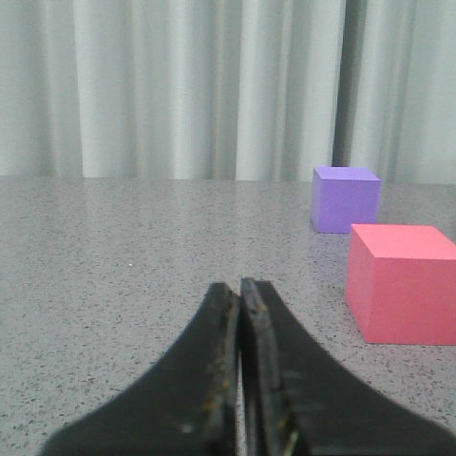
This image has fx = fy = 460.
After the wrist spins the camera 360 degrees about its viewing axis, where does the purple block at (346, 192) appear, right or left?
right
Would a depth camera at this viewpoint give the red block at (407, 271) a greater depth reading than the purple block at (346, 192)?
no
